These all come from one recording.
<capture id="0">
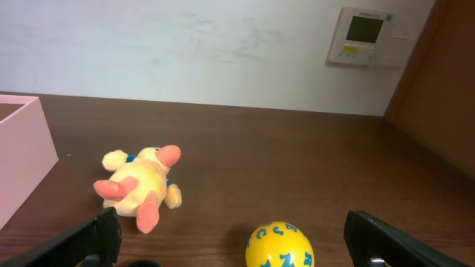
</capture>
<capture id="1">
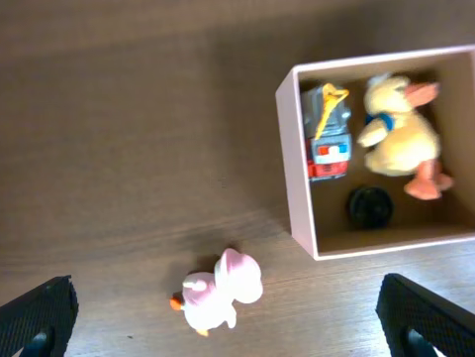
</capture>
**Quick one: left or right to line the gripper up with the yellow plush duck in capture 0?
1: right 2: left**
2

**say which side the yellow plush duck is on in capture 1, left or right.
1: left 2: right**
2

